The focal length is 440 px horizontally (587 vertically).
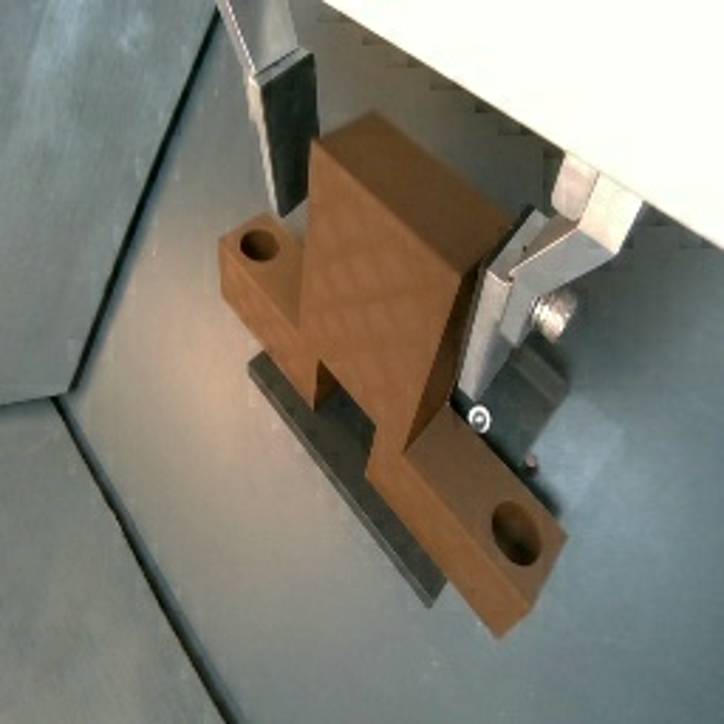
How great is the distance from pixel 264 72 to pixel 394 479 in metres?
0.122

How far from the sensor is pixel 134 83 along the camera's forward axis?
0.912 feet

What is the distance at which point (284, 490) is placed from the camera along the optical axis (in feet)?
0.831

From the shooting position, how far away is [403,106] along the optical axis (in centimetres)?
22.6

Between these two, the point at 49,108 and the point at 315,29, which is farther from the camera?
the point at 49,108

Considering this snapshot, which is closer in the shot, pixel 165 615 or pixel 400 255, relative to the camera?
pixel 400 255

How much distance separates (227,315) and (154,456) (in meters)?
0.095

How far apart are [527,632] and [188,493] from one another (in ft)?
0.682

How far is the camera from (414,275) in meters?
0.129

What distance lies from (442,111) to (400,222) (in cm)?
11.4

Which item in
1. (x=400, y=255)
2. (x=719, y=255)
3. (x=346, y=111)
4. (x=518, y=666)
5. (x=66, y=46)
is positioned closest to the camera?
(x=400, y=255)

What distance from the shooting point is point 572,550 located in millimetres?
189

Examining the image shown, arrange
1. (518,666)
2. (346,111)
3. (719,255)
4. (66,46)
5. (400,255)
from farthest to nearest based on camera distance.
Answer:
(66,46), (346,111), (518,666), (719,255), (400,255)

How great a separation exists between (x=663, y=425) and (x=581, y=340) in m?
0.039

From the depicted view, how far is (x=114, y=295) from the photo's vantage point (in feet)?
1.053

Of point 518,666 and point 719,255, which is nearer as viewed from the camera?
point 719,255

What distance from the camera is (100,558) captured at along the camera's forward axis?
0.965ft

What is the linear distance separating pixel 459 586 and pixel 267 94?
0.153 meters

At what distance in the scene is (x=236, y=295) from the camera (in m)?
0.222

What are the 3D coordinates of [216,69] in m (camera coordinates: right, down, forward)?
(-0.089, -0.141, 0.282)

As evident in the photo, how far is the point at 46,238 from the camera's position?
297 mm

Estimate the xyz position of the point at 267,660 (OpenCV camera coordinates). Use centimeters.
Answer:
(-5.1, 13.1, 25.6)

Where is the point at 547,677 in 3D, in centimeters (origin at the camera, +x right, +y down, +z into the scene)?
(8.5, 10.4, 19.2)
